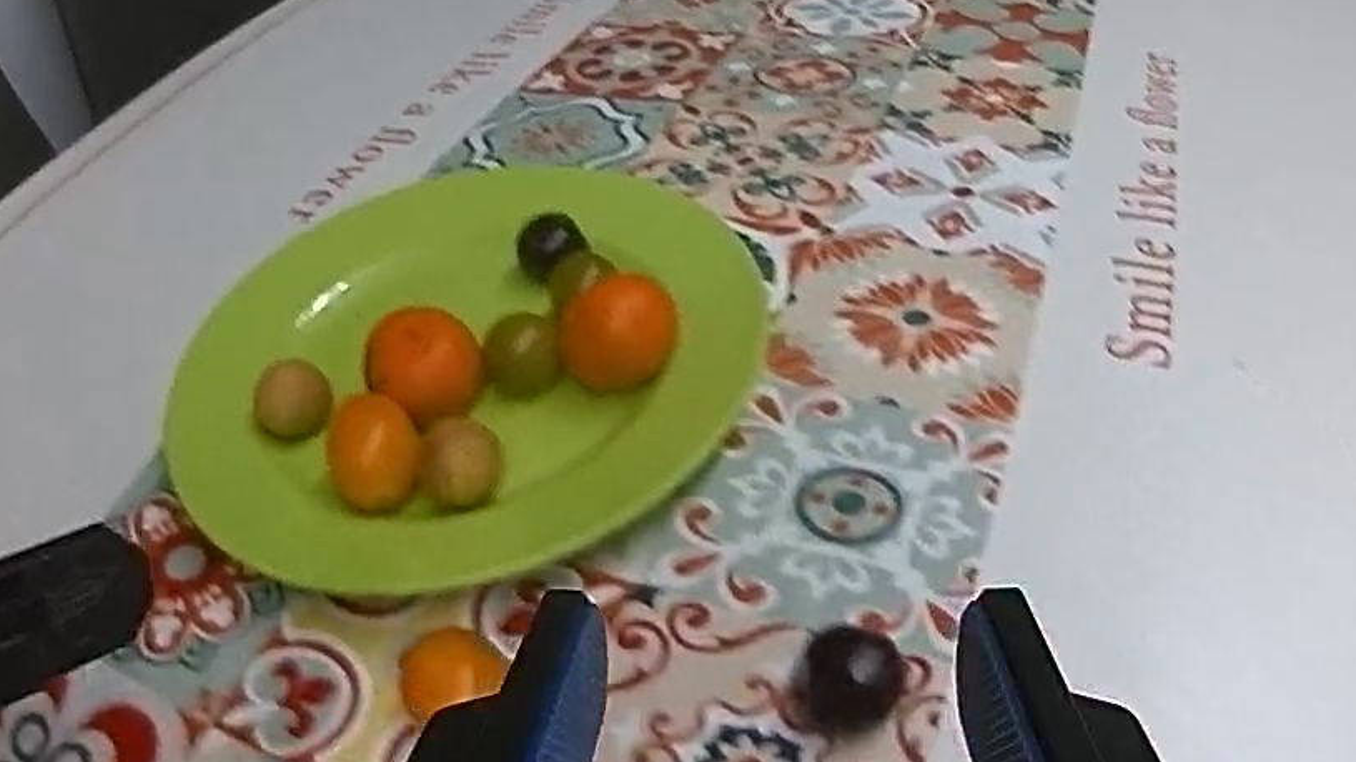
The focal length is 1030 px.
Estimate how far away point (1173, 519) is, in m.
0.297
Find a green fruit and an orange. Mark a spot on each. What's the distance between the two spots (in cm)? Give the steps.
Green fruit: at (521, 353), depth ≈ 33.2 cm
Orange: at (420, 353), depth ≈ 31.5 cm
Gap in the image plane ≈ 3.0 cm
Depth gap = 33.2 - 31.5 = 1.7 cm
Distance = √(gap in the image plane² + depth gap²) = √(3.0² + 1.7²) = 3.4 cm
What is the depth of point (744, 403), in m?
0.314
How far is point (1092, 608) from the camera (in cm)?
27.5
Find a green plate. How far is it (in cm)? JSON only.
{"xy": [586, 458], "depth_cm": 31.6}
